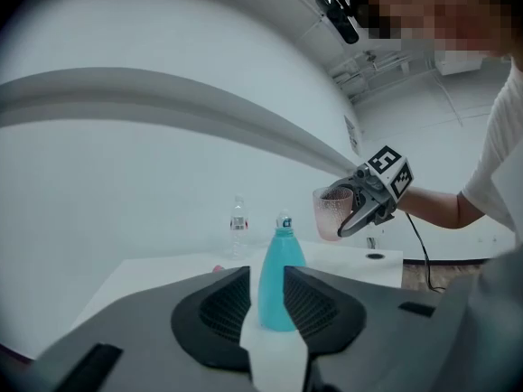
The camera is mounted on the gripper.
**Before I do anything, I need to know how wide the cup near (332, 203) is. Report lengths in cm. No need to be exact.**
6 cm or so.

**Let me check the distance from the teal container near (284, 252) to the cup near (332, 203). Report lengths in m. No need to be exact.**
Looks like 0.12 m.

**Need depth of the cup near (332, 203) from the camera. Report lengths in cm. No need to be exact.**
It's 22 cm away.

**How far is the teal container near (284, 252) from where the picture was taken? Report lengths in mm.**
Close to 172 mm.

